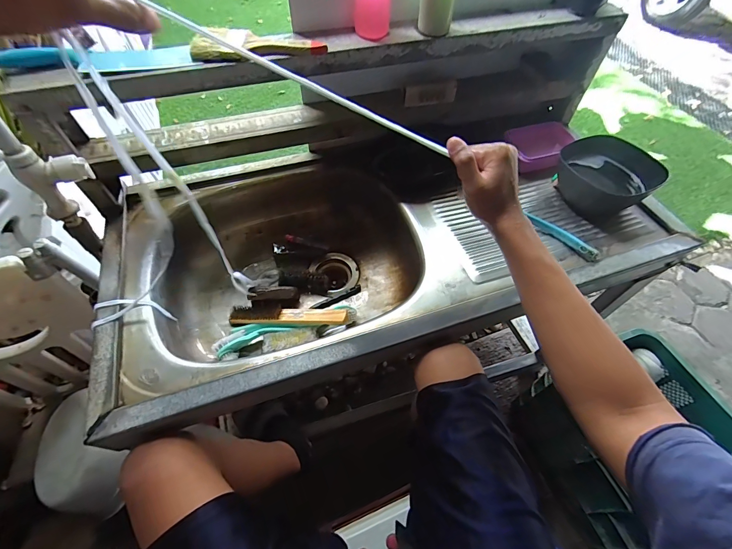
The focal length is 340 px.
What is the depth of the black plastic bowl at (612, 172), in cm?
65.8
